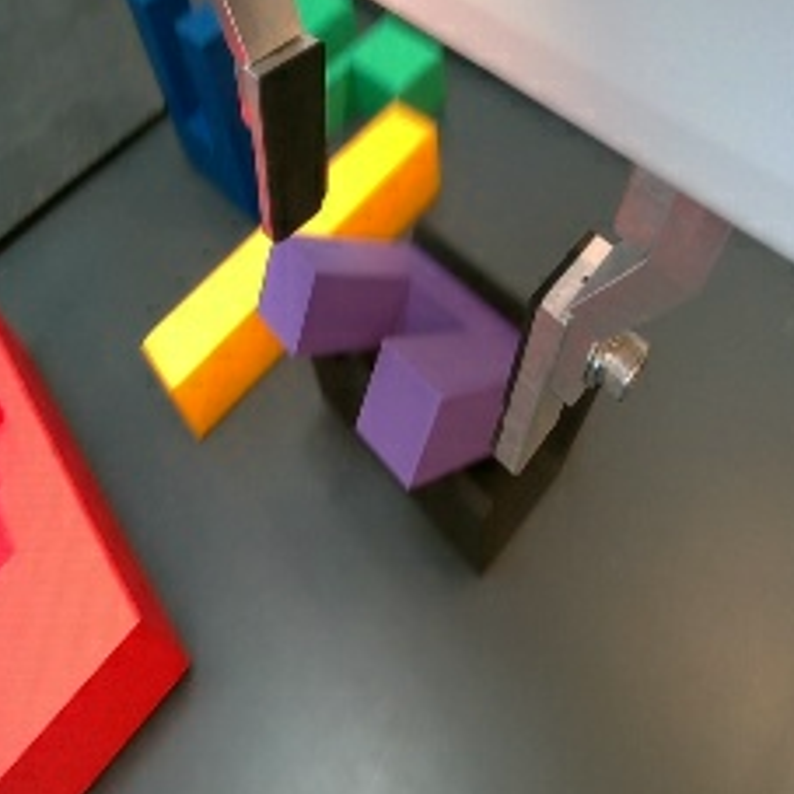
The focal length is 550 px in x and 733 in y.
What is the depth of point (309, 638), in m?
0.255
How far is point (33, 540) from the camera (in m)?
0.238
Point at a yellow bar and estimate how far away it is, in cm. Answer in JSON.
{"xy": [215, 348], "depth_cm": 29.2}
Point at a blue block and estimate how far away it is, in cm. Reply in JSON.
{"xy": [190, 54], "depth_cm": 31.7}
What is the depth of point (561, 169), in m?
0.359
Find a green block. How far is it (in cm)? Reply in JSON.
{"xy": [393, 61], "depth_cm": 38.9}
